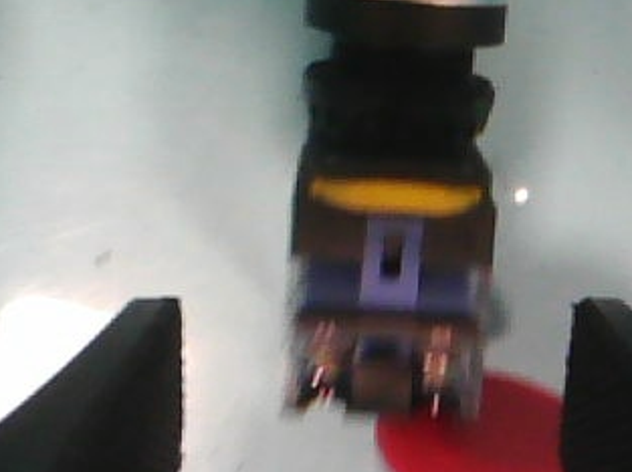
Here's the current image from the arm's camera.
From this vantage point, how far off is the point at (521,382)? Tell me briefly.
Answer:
Close to 0.168 metres.
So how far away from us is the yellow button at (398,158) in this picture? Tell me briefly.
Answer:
It's roughly 0.142 metres from the lens.
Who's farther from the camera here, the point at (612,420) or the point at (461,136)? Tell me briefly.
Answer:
The point at (461,136) lies farther out.
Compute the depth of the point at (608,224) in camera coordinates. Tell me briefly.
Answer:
The depth is 0.183 metres.
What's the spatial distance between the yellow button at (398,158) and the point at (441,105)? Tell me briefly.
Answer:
~0.010 metres
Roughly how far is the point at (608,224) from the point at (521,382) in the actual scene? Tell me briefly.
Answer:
About 0.036 metres apart.
